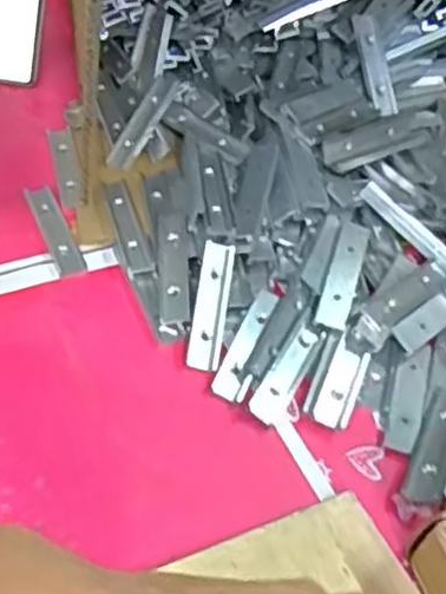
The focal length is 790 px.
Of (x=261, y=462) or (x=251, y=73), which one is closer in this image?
(x=261, y=462)

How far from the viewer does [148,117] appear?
1.841 ft

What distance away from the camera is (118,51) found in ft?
1.99

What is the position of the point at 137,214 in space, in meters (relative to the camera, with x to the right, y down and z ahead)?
(-0.058, -0.056, 0.528)

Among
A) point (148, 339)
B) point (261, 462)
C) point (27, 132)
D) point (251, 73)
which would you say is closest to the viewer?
point (261, 462)

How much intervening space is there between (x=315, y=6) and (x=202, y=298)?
0.981ft

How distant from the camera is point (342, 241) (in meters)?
0.52

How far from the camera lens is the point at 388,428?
1.523 ft

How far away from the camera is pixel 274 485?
0.42 meters

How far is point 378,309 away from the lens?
48.4cm

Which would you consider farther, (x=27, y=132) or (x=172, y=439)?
(x=27, y=132)

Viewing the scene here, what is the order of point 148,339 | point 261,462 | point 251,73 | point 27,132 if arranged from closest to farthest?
point 261,462, point 148,339, point 27,132, point 251,73

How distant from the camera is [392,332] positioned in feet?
1.60

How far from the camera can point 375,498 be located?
1.448 ft

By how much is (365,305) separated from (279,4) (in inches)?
11.36

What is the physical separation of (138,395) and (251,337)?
77 mm

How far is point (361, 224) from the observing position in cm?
53.1

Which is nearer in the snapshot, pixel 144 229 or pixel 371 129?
pixel 144 229

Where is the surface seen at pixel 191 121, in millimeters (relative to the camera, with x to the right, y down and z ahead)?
(-23, -129, 570)

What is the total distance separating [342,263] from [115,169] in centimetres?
17.0

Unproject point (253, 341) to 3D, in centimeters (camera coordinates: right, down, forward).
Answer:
(1.6, 2.5, 47.8)

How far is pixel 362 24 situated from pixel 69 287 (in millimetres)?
310

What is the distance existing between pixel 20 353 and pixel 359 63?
34.8 cm
